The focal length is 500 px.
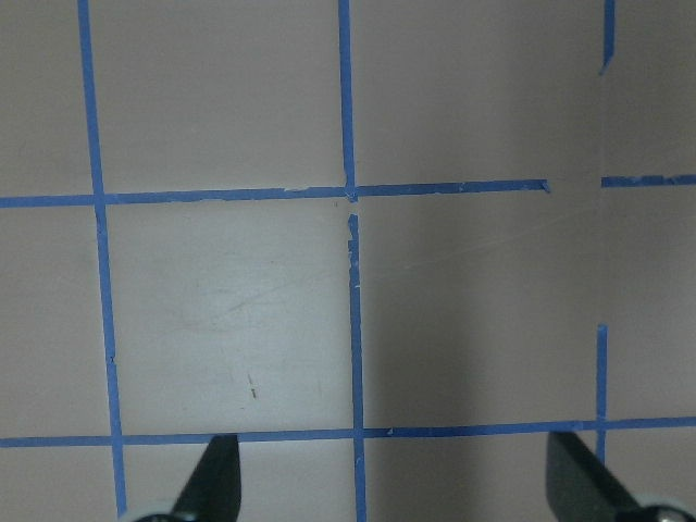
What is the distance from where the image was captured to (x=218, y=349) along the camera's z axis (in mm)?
490

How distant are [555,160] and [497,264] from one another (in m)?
0.11

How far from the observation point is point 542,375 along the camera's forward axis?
1.616 feet

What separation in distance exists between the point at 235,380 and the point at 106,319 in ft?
0.45

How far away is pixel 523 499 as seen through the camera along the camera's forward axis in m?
0.51

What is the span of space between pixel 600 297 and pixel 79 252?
1.646 ft

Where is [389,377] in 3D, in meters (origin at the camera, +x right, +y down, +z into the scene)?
(0.036, 0.116, 0.493)

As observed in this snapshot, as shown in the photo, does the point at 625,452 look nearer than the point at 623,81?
No

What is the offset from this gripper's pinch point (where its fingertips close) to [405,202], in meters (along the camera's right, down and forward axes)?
(0.038, -0.113, 0.315)

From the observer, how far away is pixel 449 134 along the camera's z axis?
469mm

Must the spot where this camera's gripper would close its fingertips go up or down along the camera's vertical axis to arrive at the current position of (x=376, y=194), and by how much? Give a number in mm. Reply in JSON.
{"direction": "up", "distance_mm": 121}

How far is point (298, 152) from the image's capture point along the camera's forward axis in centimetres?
47.1

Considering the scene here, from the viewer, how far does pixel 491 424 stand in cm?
49.8

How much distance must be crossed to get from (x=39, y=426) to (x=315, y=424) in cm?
27.5

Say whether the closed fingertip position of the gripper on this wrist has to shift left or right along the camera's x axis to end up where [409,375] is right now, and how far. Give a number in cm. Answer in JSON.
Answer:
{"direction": "right", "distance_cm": 4.4}

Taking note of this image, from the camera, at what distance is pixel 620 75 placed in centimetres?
46.3

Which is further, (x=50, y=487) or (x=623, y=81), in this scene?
(x=50, y=487)

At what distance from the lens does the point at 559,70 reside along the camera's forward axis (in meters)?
0.46

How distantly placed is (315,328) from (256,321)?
58mm

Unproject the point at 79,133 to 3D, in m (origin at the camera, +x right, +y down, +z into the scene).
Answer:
(-0.255, -0.119, 0.468)

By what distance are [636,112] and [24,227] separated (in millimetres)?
586

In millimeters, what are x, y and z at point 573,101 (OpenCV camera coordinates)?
(205, -147, 465)

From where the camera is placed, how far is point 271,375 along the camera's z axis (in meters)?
0.49

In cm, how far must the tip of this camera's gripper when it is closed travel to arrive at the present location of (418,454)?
37.0
